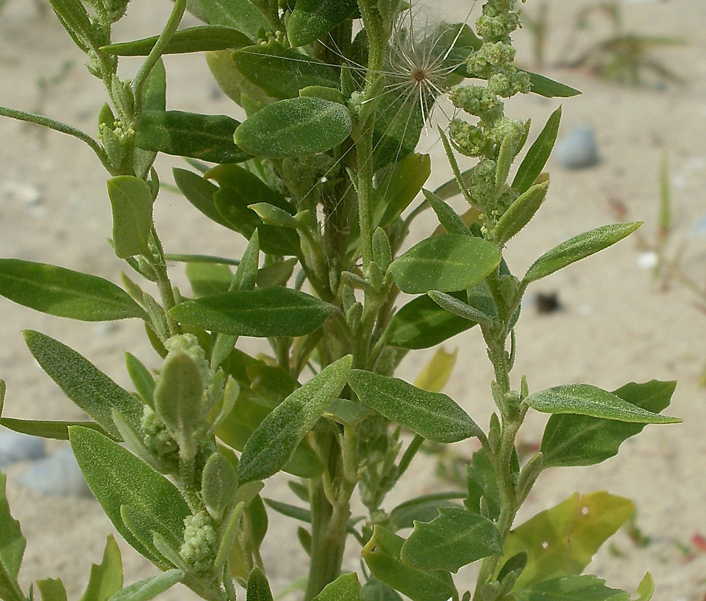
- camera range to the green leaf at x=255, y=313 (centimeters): 21.6
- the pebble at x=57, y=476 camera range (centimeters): 46.9
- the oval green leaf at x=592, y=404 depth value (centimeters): 20.5
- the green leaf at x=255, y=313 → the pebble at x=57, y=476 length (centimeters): 27.5
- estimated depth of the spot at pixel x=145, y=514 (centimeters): 20.8
